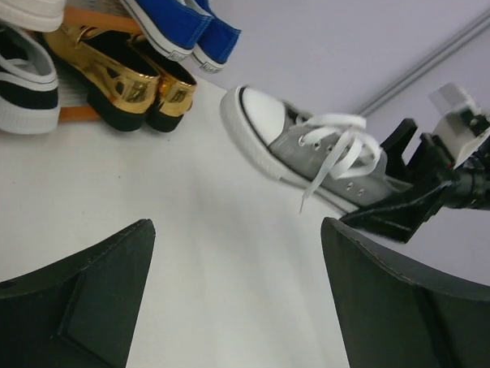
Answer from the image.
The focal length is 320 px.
After mirroring the image horizontally, which of the two has the larger x coordinate, the ribbed sole at pixel (31, 10) or the blue sneaker at pixel (174, 27)? -> The ribbed sole
In a mirror-image copy of this photo, is the ribbed sole at pixel (31, 10) to the left or right of the blue sneaker at pixel (174, 27)? -> Right
